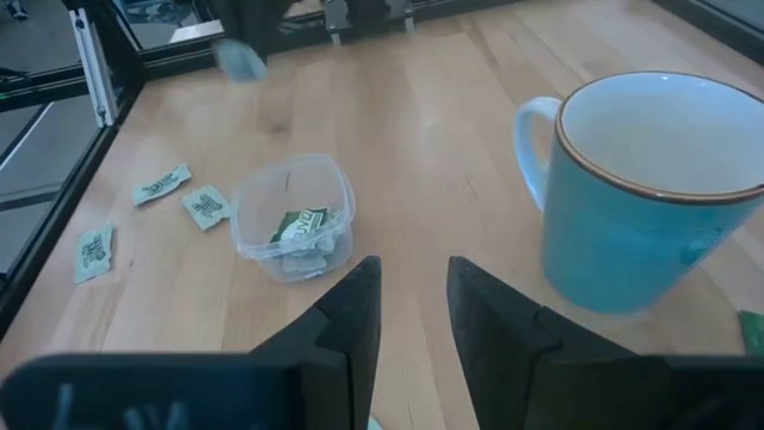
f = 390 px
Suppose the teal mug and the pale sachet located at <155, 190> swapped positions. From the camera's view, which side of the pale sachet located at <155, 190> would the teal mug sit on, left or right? Left
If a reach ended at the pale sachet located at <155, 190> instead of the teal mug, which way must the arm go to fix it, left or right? Right
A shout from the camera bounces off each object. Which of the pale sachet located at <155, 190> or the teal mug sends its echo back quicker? The teal mug
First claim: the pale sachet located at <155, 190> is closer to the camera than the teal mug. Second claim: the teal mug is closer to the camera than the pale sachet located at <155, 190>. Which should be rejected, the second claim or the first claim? The first claim
